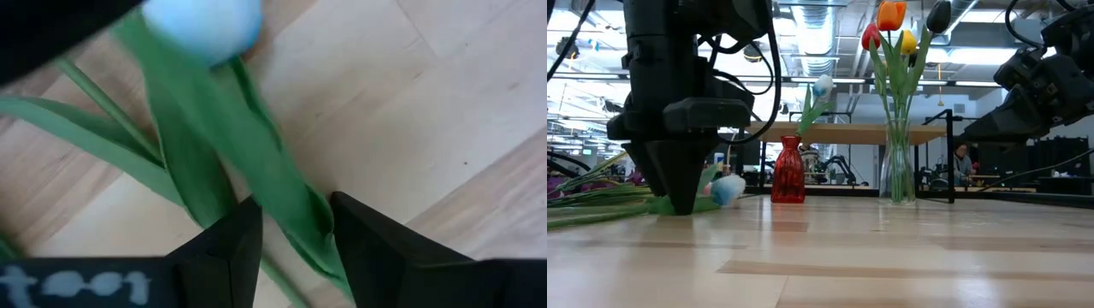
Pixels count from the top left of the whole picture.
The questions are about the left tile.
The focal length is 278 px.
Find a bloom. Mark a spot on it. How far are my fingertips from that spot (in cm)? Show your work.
Where the fingertips would meet: pixel (301, 205), depth ≈ 11.0 cm
Bloom: pixel (205, 25), depth ≈ 7.2 cm
Forward = object depth - fingertip depth = 7.2 - 11.0 = -3.8 cm
Right of the fingertips ≈ -2.8 cm
Down from the fingertips ≈ -5.4 cm
Distance = √(forward² + right² + down²) = √((-3.8)² + (-2.8)² + (-5.4)²) = 7.2 cm
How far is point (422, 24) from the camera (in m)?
0.09
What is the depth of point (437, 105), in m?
0.09
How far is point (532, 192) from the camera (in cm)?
9.4
